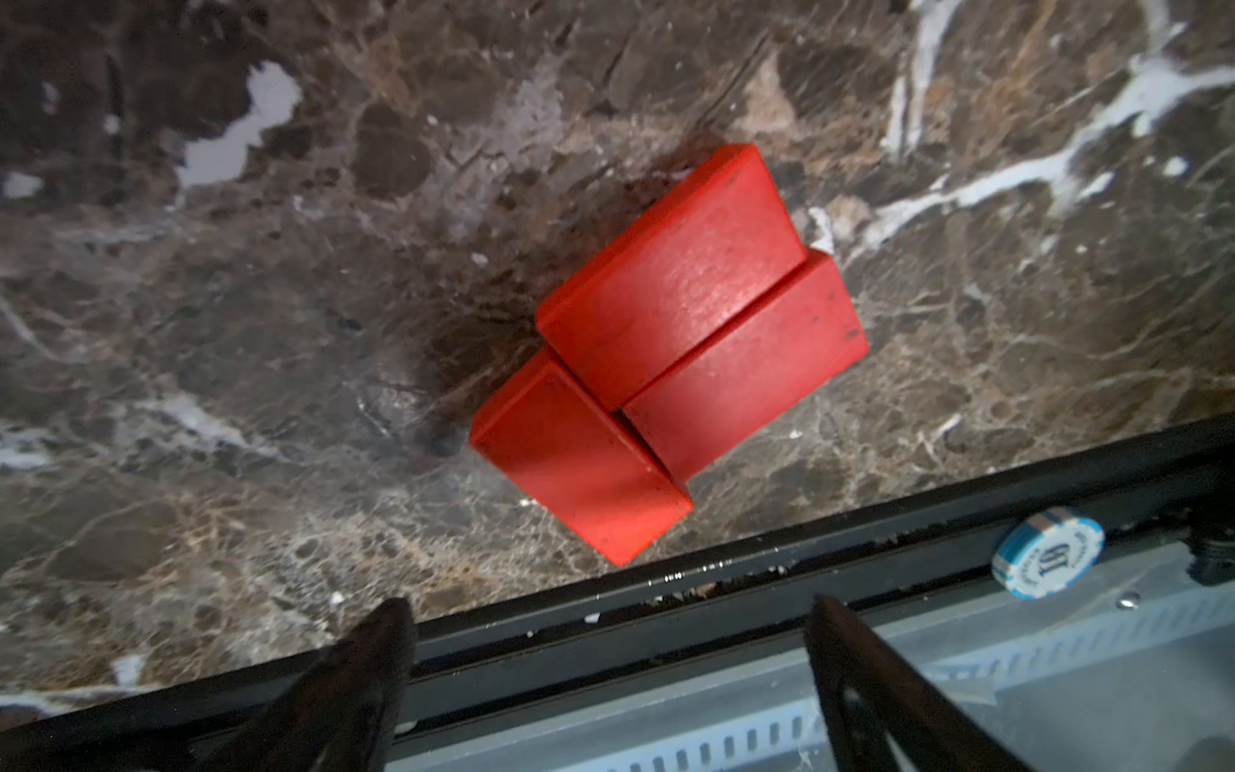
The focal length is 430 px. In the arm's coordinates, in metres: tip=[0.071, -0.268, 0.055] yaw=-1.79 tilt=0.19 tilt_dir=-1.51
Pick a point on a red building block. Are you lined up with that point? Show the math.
Red building block: pixel (547, 435)
Where the gripper would land: (588, 523)
Offset right in the image ≈ -0.010 m
Offset up in the image ≈ 0.028 m
Image right, in the arm's axes = (cos(yaw), sin(yaw)) = (cos(-1.79), sin(-1.79)) = (-0.217, -0.976)
Image up, in the arm's axes = (-sin(yaw), cos(yaw)) = (0.976, -0.217)
Move = offset right × image right + offset up × image up = -0.010 × (-0.217, -0.976) + 0.028 × (0.976, -0.217) = (0.029, 0.004) m
Goal = tip + move = (0.071, -0.268) + (0.029, 0.004) = (0.100, -0.264) m
Length of the move = √(0.029² + 0.004²) = 0.029 m
Lined up (within 0.02 m)? 0.029 ≥ 0.02, so no
